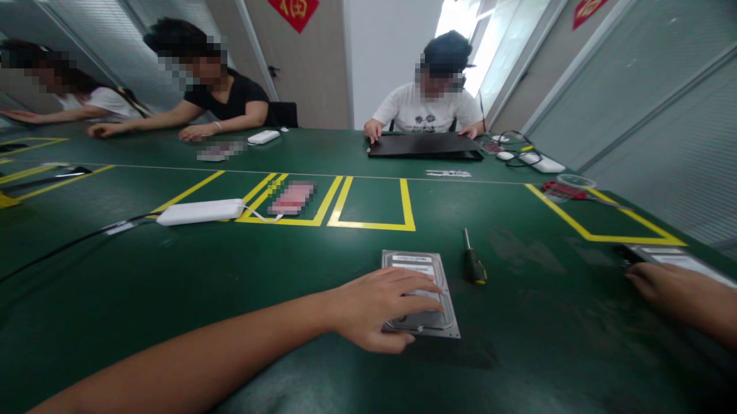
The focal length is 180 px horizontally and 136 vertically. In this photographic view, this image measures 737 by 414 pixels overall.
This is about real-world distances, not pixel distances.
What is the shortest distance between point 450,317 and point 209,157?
3.107 ft

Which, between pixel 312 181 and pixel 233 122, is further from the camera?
pixel 233 122

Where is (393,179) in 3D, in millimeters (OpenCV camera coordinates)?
(75, -129, 578)

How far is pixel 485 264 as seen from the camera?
32.7 centimetres

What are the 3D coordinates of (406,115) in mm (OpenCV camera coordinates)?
(203, -697, 1001)

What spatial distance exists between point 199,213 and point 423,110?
114.5 cm

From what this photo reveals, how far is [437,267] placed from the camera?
0.30 m

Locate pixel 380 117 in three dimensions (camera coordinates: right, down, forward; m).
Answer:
(0.060, -0.686, 1.015)

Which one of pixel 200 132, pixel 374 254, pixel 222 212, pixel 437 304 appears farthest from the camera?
pixel 200 132

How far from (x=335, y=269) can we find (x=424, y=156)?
0.66 metres

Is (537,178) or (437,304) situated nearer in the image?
(437,304)

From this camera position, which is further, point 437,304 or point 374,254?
point 374,254

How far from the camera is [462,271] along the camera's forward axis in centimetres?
31.6

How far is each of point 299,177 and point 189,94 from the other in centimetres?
109.2

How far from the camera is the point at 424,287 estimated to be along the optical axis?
0.807 feet

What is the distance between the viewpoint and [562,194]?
505 mm

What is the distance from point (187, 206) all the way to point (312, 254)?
13.25 inches

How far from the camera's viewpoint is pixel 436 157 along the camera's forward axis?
720 millimetres

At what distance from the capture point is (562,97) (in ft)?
6.96

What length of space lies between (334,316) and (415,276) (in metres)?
0.12

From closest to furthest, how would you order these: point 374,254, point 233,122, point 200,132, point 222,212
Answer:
point 374,254 → point 222,212 → point 200,132 → point 233,122

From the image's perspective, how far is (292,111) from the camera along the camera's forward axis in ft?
4.37

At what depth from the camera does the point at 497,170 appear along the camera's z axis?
0.64m
